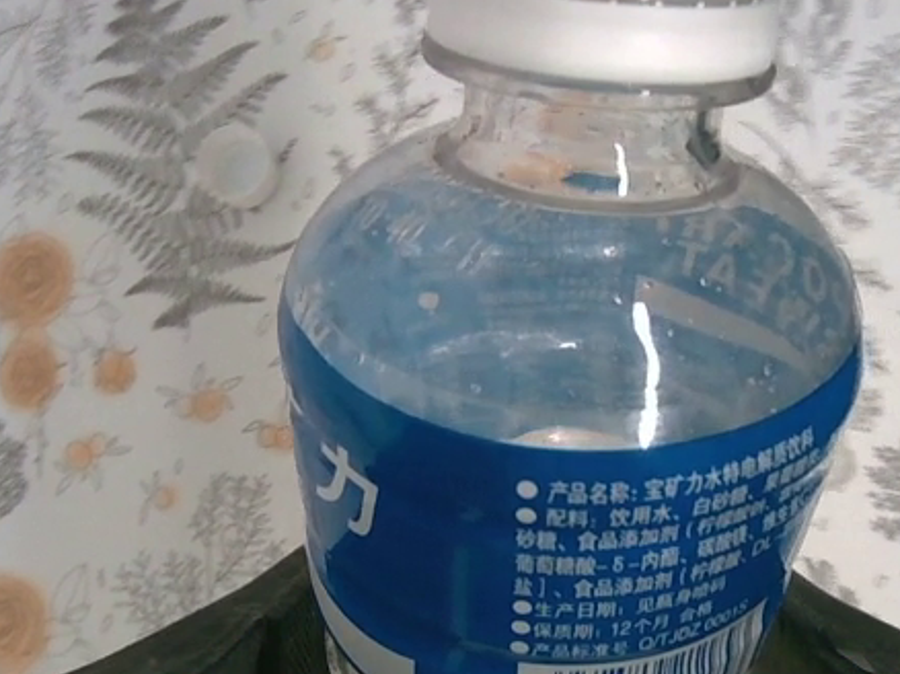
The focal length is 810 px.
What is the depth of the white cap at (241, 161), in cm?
33.9
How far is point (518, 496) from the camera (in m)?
0.067
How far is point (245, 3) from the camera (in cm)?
34.1
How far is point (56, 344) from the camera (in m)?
0.341
